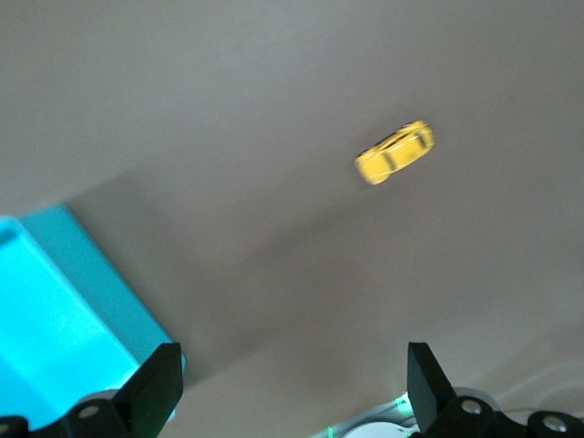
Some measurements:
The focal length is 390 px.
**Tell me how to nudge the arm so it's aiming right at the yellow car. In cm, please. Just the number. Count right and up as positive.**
12.7, 11.4

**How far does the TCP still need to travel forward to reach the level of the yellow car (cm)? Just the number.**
34.3

